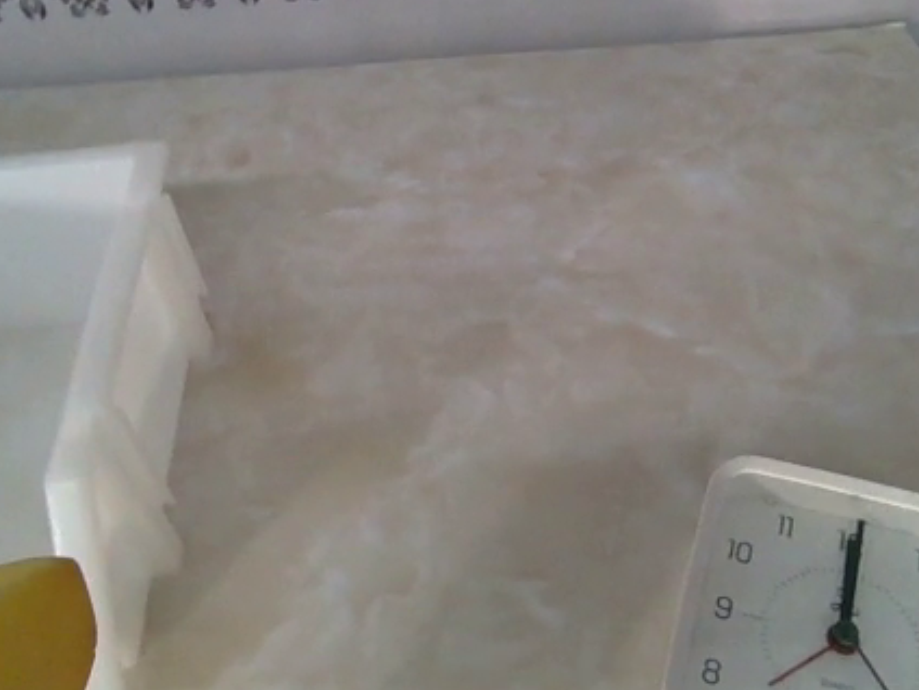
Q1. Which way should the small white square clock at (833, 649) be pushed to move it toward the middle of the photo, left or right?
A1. left

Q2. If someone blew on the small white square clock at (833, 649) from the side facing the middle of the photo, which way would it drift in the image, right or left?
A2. right

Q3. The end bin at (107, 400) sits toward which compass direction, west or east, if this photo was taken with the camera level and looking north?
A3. west

